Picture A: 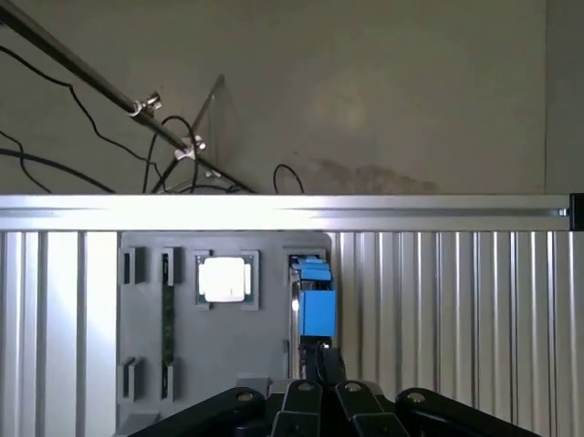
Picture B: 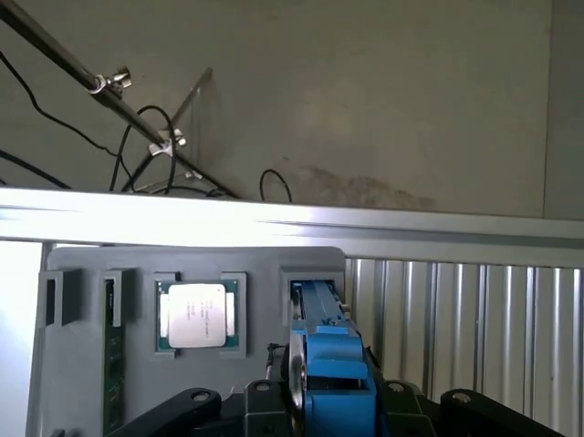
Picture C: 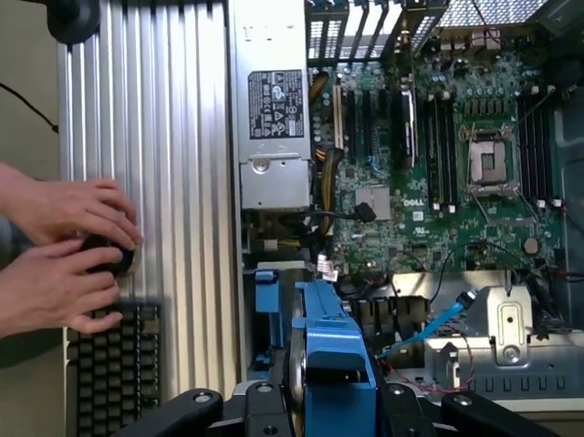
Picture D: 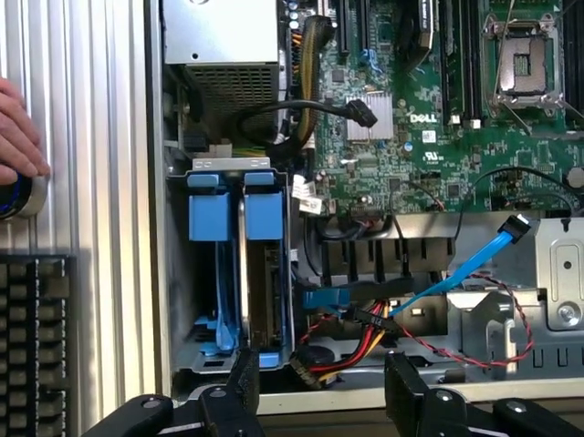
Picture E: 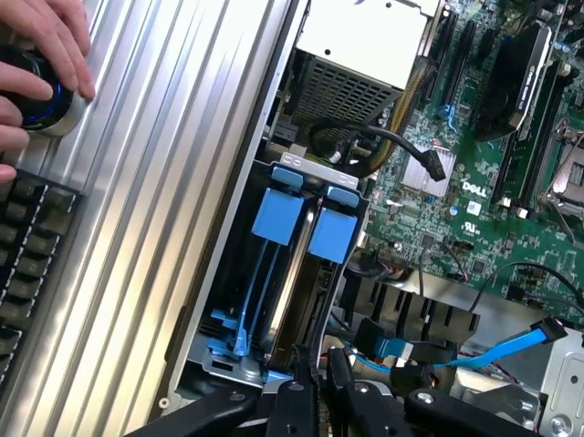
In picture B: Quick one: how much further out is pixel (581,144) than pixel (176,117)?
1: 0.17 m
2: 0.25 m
2
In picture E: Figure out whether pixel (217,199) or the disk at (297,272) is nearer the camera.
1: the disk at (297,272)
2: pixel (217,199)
1
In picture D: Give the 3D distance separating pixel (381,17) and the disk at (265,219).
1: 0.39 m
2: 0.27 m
2
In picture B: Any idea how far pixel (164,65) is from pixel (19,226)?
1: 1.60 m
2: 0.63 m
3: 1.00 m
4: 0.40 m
3
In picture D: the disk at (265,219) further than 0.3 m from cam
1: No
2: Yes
1
